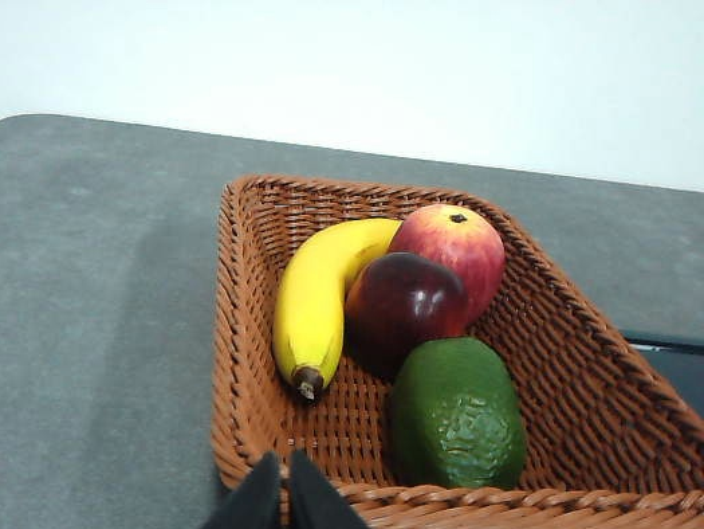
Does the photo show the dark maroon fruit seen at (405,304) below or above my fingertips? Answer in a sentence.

The dark maroon fruit seen at (405,304) appears above the fingertips in the photo.

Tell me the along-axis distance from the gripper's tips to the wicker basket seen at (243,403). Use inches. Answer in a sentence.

The axial distance from the jaws to the wicker basket seen at (243,403) is 3.6 in.

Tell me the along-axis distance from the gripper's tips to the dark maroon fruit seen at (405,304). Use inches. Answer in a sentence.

The axial distance from the jaws to the dark maroon fruit seen at (405,304) is 7.2 in.

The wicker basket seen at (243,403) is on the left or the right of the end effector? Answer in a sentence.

With respect to the fingers, the wicker basket seen at (243,403) is located on the left.

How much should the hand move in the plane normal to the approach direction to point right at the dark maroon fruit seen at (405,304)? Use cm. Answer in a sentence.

To line the gripper up with the dark maroon fruit seen at (405,304) in its own frame, it should move 5.9 cm to the right and 2.7 cm down.

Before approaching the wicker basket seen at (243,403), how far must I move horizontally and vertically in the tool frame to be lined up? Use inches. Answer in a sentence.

In the tool frame, pointing the fingers straight at the wicker basket seen at (243,403) calls for a shift of 0.6 in to the left and 1.3 in down.

